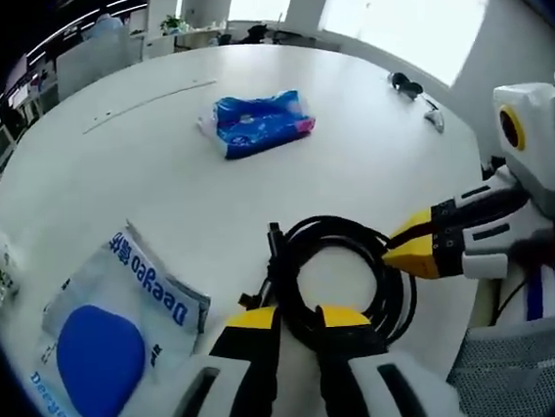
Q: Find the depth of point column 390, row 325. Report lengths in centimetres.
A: Somewhere near 12.5 cm.
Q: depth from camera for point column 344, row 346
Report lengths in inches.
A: About 2.4 in from the camera.
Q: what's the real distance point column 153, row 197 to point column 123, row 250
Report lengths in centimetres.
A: About 6.5 cm.
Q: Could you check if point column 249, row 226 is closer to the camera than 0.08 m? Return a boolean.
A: false
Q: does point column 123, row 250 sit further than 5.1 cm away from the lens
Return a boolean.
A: true
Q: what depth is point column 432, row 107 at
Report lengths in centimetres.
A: Roughly 71.7 cm from the viewpoint.
